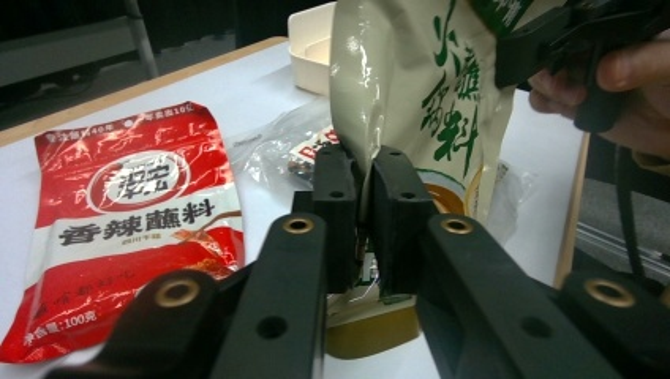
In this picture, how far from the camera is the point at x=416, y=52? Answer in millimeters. About 116 mm from the camera.
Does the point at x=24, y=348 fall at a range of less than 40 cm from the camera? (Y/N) Y
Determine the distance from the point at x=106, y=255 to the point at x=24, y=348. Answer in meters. I get 0.066 m.
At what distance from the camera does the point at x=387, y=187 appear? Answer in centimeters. 8.6 cm from the camera.
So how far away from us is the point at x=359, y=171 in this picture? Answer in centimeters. The camera is 10.6 cm from the point at x=359, y=171.
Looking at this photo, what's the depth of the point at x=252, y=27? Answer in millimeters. It's roughly 1428 mm from the lens.
